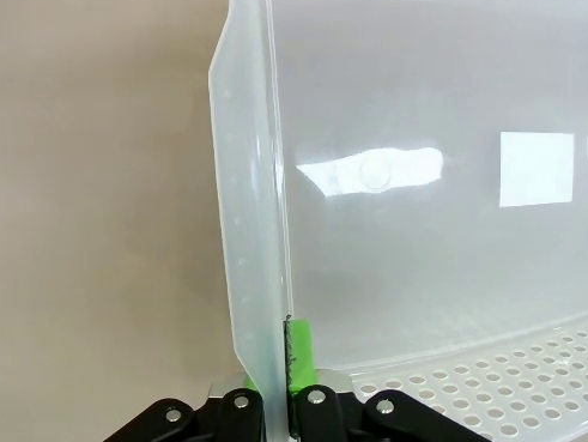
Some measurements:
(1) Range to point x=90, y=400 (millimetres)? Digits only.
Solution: 204
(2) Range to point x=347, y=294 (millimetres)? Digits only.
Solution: 209
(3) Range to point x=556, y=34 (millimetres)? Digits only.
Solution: 190
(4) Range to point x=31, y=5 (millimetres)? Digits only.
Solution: 149
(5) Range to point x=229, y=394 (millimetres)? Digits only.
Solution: 107
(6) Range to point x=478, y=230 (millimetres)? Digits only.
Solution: 206
